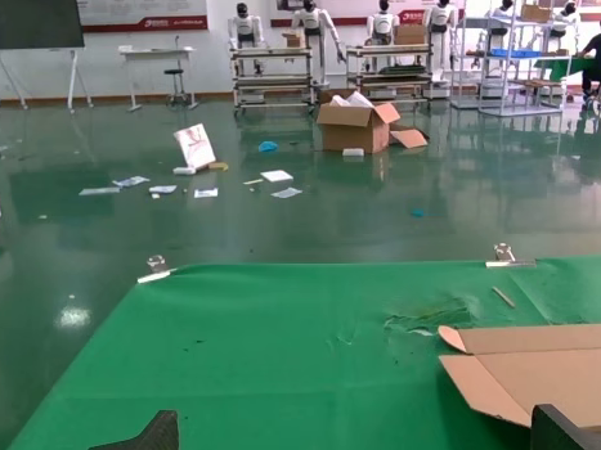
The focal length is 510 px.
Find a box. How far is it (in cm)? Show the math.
Location: (357, 124)
Edges: (317, 120), (389, 124)
Size in the image = √((389 − 317)² + (124 − 120)²) = 72 px
Real size ≈ 61.1 cm
Distance = focal length × real size ÷ size in the image = 510 × 61.1 ÷ 72 = 432.8 cm
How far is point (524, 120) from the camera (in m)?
5.269
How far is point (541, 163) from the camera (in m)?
3.927
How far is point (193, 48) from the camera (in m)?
5.871
